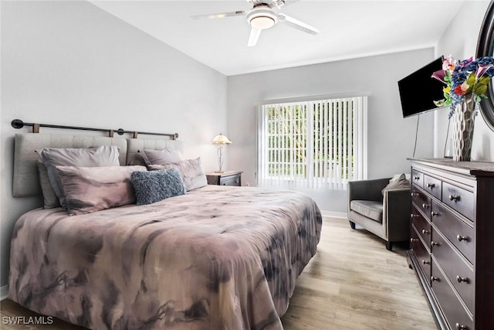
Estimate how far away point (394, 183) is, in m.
3.19
